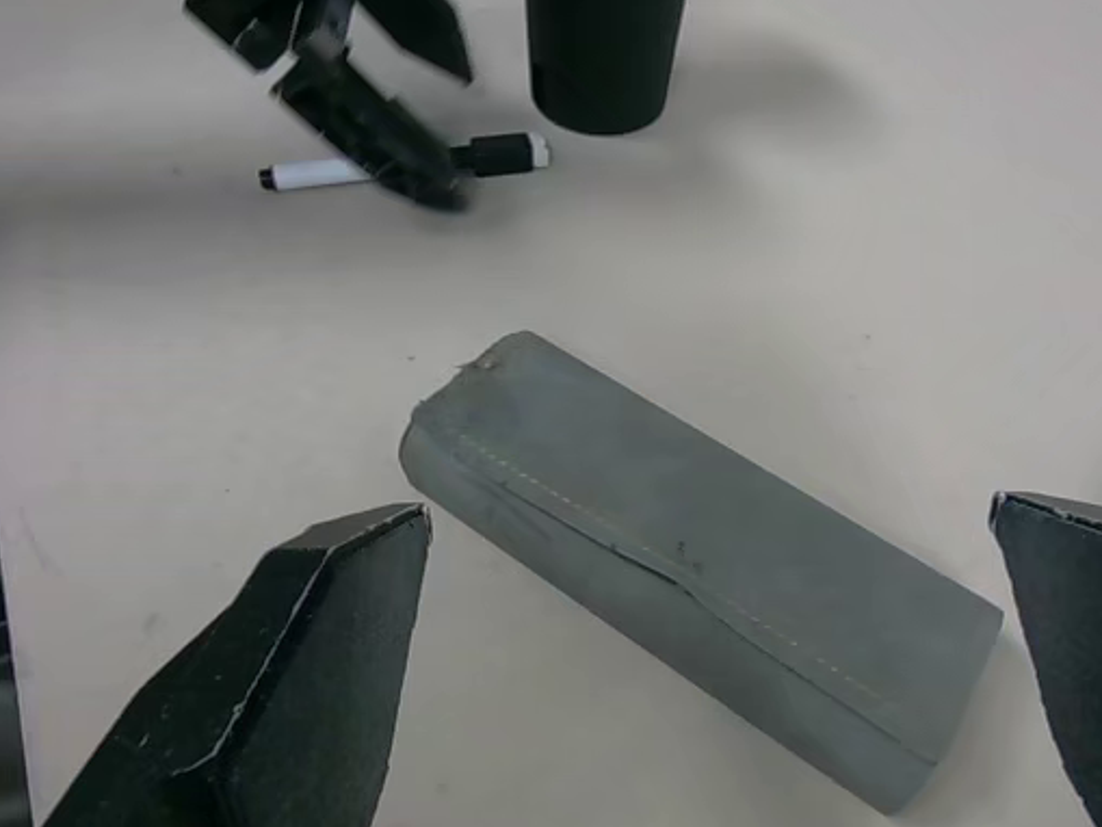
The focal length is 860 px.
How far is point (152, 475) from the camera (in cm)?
24.0
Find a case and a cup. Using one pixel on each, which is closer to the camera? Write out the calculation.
Case: at (698, 566), depth ≈ 21.7 cm
Cup: at (605, 16), depth ≈ 30.9 cm
Compare the depths: 21.7 < 30.9
Closer: case
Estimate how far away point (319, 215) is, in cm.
30.4
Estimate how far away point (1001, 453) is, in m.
0.26
